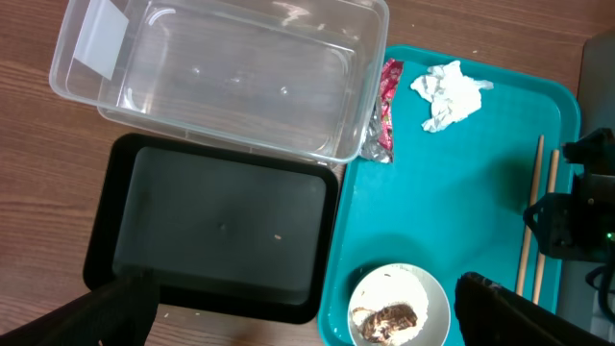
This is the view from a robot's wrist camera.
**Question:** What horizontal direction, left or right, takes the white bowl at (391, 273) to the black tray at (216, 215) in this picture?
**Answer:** Left

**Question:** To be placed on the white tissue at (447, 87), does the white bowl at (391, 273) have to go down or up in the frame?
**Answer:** Up

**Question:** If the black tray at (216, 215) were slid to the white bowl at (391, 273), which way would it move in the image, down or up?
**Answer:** Down

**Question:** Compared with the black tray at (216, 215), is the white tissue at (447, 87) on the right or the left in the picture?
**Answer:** Right

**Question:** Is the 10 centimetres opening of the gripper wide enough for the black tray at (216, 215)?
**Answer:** No

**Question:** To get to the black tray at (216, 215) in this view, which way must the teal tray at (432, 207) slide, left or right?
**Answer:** Left

